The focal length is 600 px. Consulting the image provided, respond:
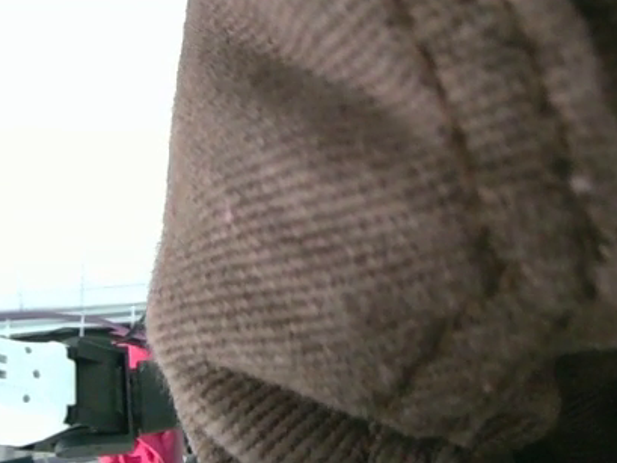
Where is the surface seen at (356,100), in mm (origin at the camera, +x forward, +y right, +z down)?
(56, 5, -13)

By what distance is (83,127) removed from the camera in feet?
2.28

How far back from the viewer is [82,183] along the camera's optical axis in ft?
2.45

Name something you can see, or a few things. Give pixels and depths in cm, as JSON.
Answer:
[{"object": "pants", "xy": [472, 137], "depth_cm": 5.2}]

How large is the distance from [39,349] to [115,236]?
0.39 meters

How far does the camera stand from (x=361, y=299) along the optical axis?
0.06 meters

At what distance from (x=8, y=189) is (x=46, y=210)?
5.1cm

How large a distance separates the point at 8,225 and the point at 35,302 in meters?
0.15

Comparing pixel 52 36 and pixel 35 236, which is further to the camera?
pixel 35 236

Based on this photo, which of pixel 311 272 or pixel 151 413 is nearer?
pixel 311 272

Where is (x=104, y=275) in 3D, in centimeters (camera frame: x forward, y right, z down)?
(86.6, -28.5, 6.0)

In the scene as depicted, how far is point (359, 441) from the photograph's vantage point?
0.06 metres

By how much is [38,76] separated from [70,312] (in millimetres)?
394

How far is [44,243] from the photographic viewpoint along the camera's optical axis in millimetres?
802

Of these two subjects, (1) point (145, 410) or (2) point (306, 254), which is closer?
(2) point (306, 254)

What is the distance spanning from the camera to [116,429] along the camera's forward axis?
491 millimetres

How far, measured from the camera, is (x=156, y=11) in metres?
0.62

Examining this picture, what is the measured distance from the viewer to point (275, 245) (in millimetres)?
59
